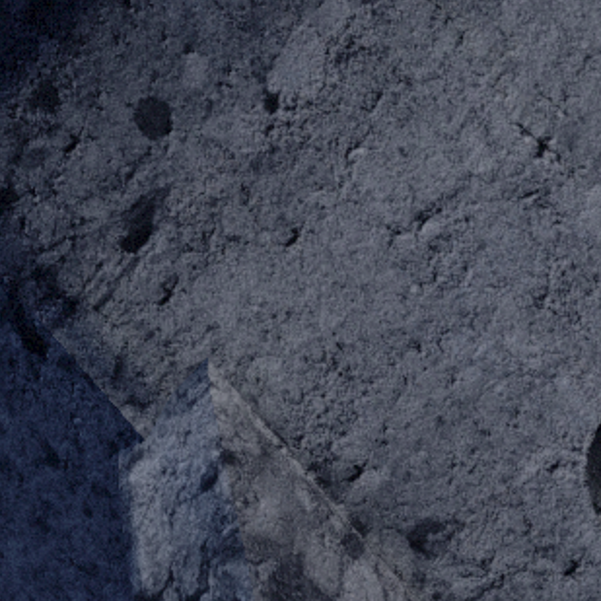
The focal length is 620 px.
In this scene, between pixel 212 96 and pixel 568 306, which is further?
pixel 212 96

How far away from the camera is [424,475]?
2.50 m

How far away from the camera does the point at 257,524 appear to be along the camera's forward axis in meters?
2.02

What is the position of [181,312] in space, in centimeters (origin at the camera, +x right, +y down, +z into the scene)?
(-49, 7, 262)

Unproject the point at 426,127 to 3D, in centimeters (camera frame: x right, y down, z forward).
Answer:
(50, -65, 259)

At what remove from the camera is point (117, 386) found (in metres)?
2.63

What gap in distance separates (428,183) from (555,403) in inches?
40.1

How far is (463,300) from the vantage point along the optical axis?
254cm

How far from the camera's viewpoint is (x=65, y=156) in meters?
2.70

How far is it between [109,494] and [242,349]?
1106 mm

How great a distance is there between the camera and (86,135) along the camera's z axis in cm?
270

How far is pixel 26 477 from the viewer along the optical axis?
3435 mm

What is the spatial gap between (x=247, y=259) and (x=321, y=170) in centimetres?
46

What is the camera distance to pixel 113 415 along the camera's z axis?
2658 millimetres

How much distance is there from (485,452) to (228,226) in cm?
140

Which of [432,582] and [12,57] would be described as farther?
[12,57]

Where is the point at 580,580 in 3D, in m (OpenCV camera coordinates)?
(1.17, 1.17, 2.42)

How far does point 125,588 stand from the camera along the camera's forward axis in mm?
3347

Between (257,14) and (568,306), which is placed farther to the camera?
(257,14)

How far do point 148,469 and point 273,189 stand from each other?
1.25 meters

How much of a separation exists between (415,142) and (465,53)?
1.23 feet
